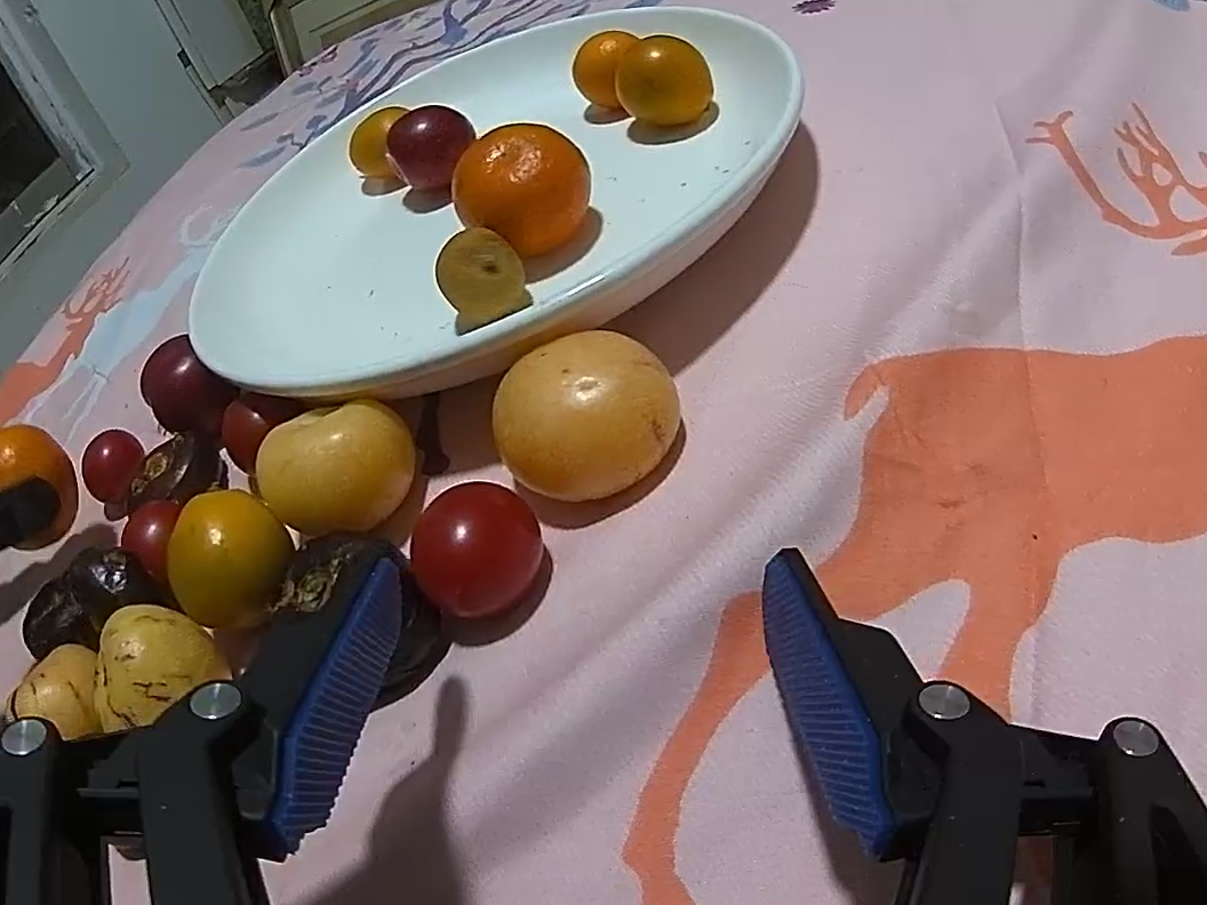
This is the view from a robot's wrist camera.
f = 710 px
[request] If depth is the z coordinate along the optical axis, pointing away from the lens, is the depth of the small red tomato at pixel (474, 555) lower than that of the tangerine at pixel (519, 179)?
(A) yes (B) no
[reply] (A)
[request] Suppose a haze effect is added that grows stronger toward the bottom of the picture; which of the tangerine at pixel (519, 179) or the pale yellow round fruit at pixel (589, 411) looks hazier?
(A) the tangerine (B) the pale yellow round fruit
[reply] (B)
